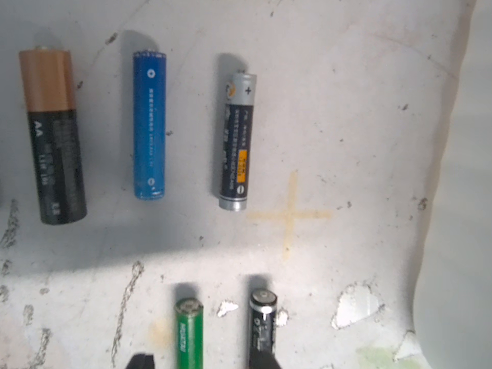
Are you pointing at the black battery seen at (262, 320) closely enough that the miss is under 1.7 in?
yes
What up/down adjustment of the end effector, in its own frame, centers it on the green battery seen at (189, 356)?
down: 3.0 cm
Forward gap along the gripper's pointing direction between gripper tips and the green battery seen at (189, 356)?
1.8 cm
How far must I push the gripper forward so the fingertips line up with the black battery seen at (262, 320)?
2.4 cm
